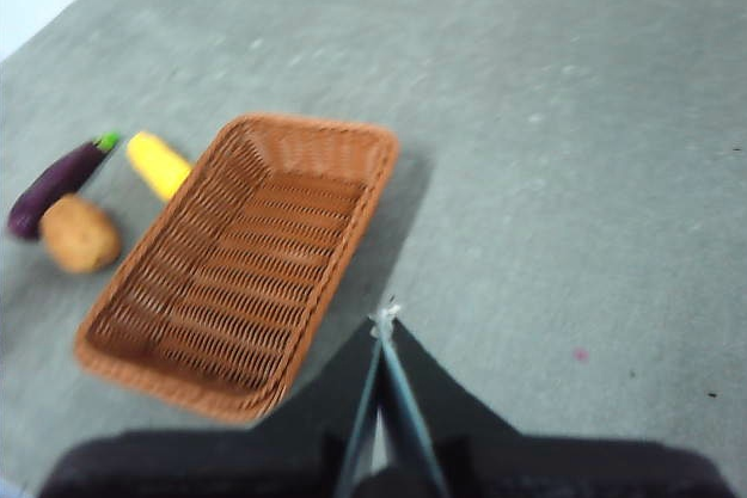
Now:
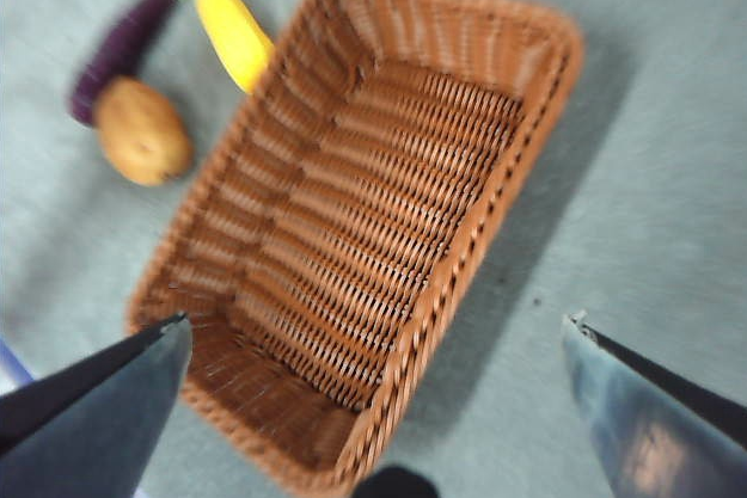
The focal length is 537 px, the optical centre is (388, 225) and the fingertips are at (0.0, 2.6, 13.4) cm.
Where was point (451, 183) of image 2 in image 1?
[323, 235]
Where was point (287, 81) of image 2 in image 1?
[207, 182]
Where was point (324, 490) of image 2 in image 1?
[252, 406]
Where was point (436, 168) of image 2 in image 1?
[312, 229]
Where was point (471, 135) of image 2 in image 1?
[335, 206]
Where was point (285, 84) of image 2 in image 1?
[205, 184]
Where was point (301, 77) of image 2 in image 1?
[217, 179]
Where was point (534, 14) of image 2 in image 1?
[371, 127]
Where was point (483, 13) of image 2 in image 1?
[340, 129]
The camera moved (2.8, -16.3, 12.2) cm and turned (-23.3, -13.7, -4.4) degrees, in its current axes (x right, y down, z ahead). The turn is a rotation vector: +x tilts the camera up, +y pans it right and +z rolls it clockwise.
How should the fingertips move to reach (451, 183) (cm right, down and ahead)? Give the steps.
In image 1: (323, 235)
Lens distortion: small
Without the rotation = (323, 235) rotated by (23.3, 13.7, 4.4) degrees = (462, 4)
Disparity in y = 4 - 183 = -179 px
Pixels from centre = 4 - 225 = -221 px
Depth = (focal length * move down - pixels from centre * move ahead) / disparity = (537 * (-16.3) - (-221) * 12.2) / (-179) = (-8753.1 - (-2696.2)) / (-179) = -6056.9 / (-179) = 33.8 cm
Right of the camera = (x - centre x) * depth / focal length = (451 - 388) * 33.8 / 537 = 4.0 cm
Down from the camera = (y - centre y) * depth / focal length = (183 - 225) * 33.8 / 537 = -2.6 cm
From the fingertips = (right, down, depth) - fingertips = (4.0, -2.6, 33.8) - (0.0, 2.6, 13.4) = (4.0, -5.2, 20.4) cm
Is that point where the fingertips would close? no
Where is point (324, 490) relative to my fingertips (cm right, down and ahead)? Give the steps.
In image 1: (252, 406)
Lens distortion: small
Without the rotation = (252, 406) rotated by (23.3, 13.7, 4.4) degrees = (384, 173)
Disparity in y = 173 - 490 = -317 px
Pixels from centre = 173 - 225 = -52 px
Depth = (focal length * move down - pixels from centre * move ahead) / disparity = (537 * (-16.3) - (-52) * 12.2) / (-317) = (-8753.1 - (-634.4)) / (-317) = -8118.7 / (-317) = 25.6 cm
Right of the camera = (x - centre x) * depth / focal length = (324 - 388) * 25.6 / 537 = -3.1 cm
Down from the camera = (y - centre y) * depth / focal length = (490 - 225) * 25.6 / 537 = 12.6 cm
From the fingertips = (right, down, depth) - fingertips = (-3.1, 12.6, 25.6) - (0.0, 2.6, 13.4) = (-3.1, 10.0, 12.2) cm
Is that point where the fingertips would close? no
